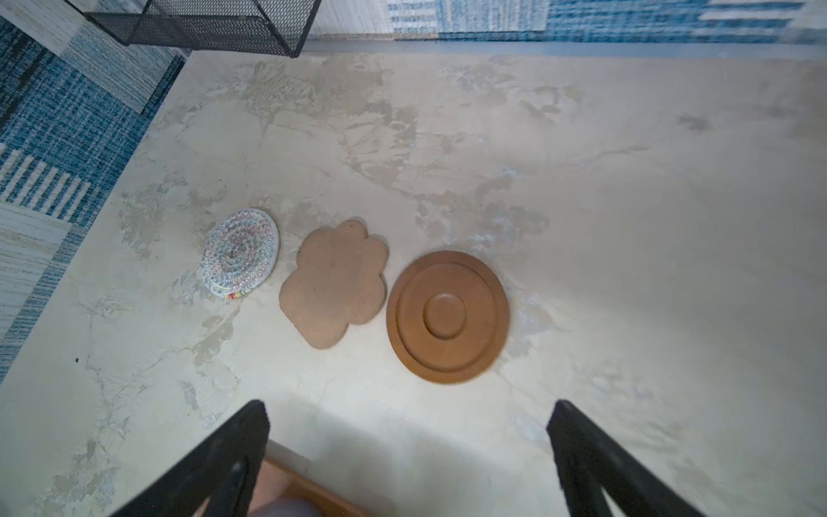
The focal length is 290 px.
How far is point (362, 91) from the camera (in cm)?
37.8
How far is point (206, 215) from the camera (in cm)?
39.0
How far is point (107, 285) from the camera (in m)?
0.40
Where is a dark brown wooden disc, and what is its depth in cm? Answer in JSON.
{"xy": [449, 315], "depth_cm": 26.1}
